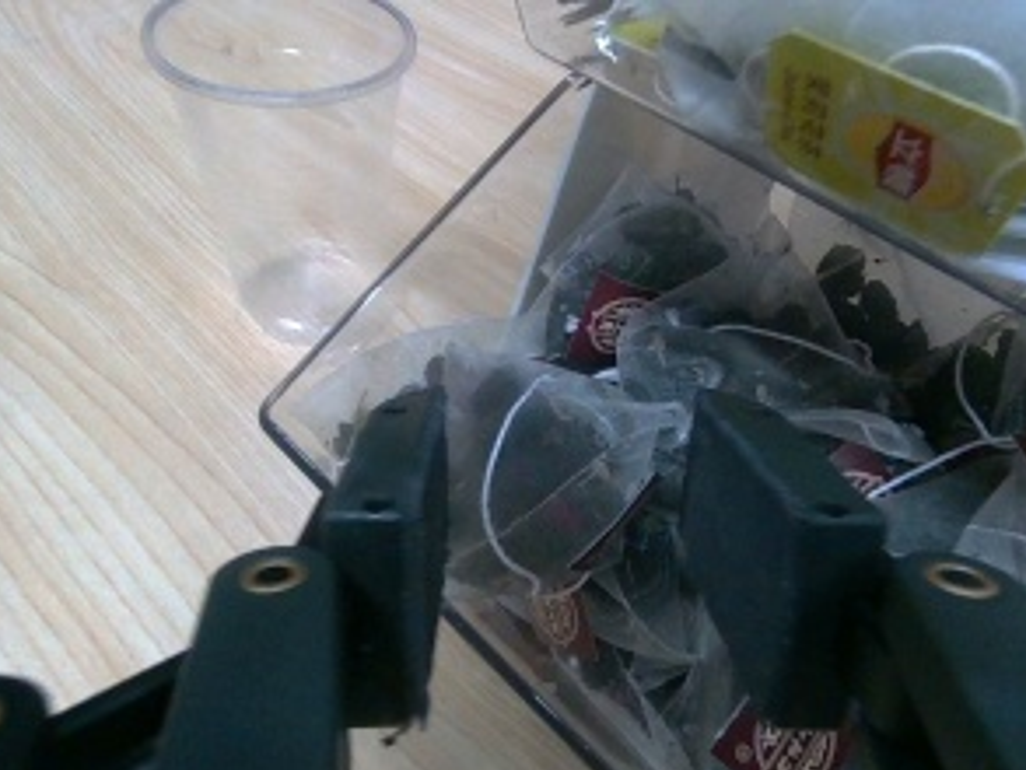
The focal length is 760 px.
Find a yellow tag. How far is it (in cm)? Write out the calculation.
Position in the image: (933, 166)
Opposite edges: (767, 91), (1017, 202)
Size in the image = sqrt((1017 - 767)^2 + (202 - 91)^2) = 274 px
Physical size: about 3.2 cm
Distance = focal length * physical size / size in the image = 760 * 3.2 / 274 = 8.9 cm
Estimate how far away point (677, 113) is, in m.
0.117
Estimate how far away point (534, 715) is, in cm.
18.7
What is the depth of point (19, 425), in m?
0.225
